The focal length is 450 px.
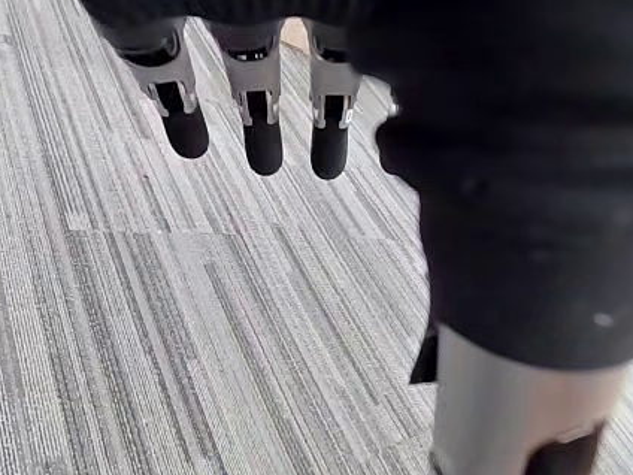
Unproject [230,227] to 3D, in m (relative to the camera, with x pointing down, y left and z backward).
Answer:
(-0.020, 0.173, -0.914)

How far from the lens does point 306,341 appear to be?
0.824m

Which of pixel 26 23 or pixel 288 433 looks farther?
pixel 26 23

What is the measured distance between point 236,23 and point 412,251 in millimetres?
1309

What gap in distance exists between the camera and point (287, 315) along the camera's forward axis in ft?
2.749

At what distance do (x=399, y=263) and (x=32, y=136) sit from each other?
0.882 m

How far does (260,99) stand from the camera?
6.58 inches

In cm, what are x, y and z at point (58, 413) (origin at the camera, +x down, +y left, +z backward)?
(20.1, 29.5, -51.3)

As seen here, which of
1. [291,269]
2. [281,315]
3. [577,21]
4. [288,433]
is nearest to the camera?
[577,21]

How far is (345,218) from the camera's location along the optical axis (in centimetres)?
122.9

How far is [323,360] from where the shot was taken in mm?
814

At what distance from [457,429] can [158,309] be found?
0.677m

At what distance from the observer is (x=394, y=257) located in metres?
1.246

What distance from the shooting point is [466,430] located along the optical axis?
62 millimetres

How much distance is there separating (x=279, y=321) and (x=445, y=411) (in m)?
0.767

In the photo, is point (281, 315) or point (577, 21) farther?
point (281, 315)

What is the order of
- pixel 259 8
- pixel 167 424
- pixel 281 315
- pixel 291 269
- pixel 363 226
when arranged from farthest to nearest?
pixel 363 226, pixel 291 269, pixel 281 315, pixel 167 424, pixel 259 8

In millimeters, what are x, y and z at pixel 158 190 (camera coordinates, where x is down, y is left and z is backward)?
(-89, 298, -861)

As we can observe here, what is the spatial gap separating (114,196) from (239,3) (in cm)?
79.5

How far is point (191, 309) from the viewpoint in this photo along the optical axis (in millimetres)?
721

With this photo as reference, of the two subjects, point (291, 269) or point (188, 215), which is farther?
point (291, 269)

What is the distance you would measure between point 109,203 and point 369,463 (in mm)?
609

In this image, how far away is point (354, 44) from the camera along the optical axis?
5.7 centimetres
